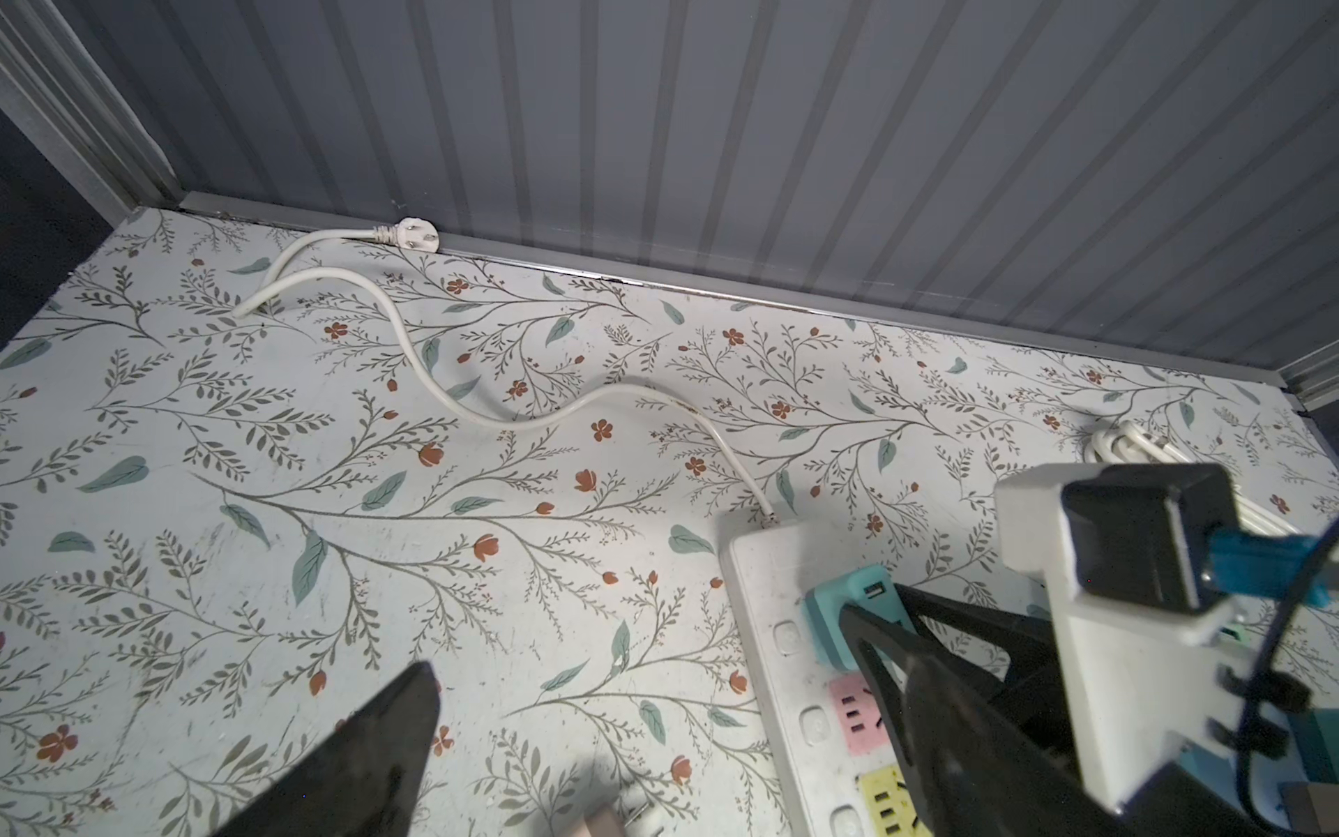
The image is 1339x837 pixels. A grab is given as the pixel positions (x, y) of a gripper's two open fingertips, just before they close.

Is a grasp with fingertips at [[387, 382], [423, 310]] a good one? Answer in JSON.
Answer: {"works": true}

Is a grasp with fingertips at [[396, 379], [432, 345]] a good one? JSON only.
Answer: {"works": true}

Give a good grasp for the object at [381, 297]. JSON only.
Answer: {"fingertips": [[383, 359], [421, 317]]}

